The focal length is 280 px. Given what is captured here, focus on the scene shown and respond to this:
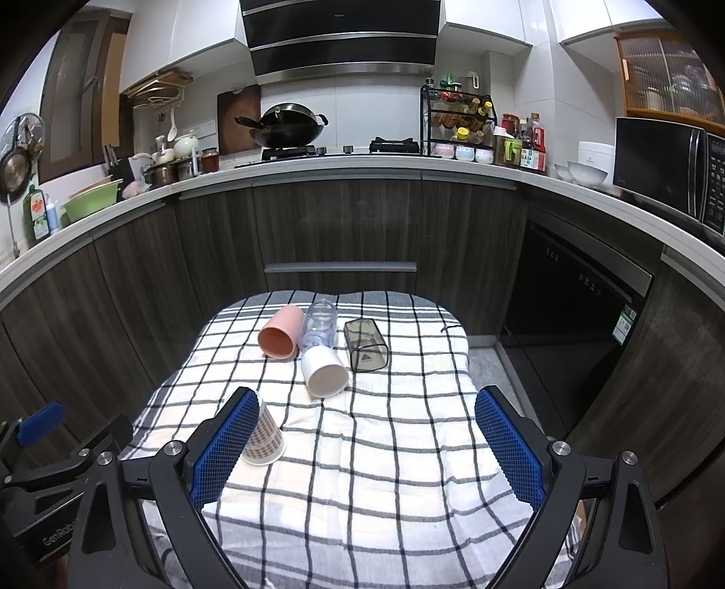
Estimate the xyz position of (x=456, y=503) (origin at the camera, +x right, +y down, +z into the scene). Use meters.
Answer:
(0.110, 0.235, 0.272)

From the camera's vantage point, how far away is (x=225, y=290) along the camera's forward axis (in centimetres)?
110.3

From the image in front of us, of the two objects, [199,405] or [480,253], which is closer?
[199,405]

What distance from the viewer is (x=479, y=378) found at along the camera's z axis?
108.3 cm

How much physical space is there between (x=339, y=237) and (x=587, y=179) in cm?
89.7

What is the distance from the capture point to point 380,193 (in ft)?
2.91

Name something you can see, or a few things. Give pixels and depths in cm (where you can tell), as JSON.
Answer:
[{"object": "white cup", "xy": [324, 372], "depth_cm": 41.1}, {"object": "clear cup", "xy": [320, 323]}, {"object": "pink cup", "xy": [281, 337], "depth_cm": 52.3}, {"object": "dark see-through square cup", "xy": [366, 345]}]

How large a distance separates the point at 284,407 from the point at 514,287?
966 mm

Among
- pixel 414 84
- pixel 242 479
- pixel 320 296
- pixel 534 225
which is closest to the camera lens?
pixel 242 479

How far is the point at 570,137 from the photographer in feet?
2.16

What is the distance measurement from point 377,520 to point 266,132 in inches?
47.72

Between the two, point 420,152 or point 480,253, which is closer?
point 480,253

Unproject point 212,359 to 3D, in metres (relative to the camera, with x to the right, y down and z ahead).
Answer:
(-0.312, 0.097, 0.502)

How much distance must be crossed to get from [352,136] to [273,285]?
2.865 ft

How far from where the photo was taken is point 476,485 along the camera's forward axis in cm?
29.0

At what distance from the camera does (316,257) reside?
102.3 cm

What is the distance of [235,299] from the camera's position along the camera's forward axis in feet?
3.69

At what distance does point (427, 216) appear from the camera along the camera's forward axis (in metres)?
0.93
